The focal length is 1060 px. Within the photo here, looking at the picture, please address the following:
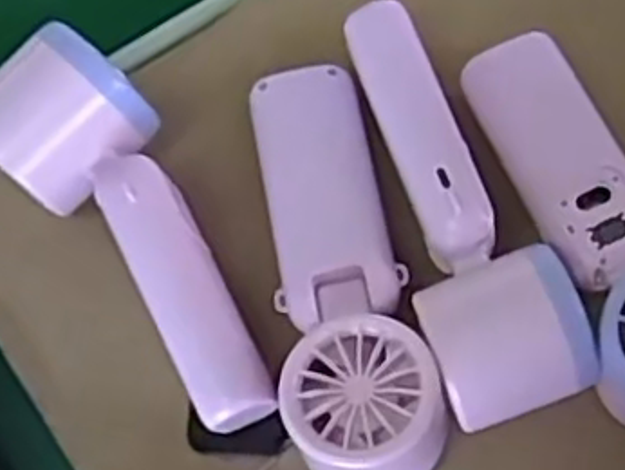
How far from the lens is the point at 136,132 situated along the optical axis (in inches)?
16.42

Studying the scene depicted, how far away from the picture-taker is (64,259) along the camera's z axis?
44.1cm

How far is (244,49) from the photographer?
454 millimetres

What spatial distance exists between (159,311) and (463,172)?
0.397ft

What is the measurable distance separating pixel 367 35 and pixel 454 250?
9.2cm

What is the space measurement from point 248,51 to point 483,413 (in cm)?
18.3

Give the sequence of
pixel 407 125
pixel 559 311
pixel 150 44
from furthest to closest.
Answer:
pixel 150 44
pixel 407 125
pixel 559 311

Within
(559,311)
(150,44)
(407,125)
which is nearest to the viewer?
(559,311)

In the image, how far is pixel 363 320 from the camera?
14.50 inches

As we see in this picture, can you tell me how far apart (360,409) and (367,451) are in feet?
0.056

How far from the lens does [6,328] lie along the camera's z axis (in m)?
0.446

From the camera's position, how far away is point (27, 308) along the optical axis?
0.443 m

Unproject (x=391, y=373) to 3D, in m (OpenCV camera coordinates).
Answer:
(0.027, 0.047, 0.361)

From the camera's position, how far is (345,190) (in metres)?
0.411

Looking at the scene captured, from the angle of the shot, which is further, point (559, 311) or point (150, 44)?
point (150, 44)

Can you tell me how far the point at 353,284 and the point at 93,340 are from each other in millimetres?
111

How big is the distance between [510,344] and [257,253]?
0.110 meters

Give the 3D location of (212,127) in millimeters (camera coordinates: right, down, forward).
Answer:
(-40, -44, 446)

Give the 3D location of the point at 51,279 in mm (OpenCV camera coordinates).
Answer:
(-103, 18, 442)

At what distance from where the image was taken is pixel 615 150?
1.297 feet

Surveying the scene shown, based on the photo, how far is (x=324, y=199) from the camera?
410 mm

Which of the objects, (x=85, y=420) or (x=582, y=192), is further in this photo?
(x=85, y=420)

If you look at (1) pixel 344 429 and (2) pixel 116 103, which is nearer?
(1) pixel 344 429
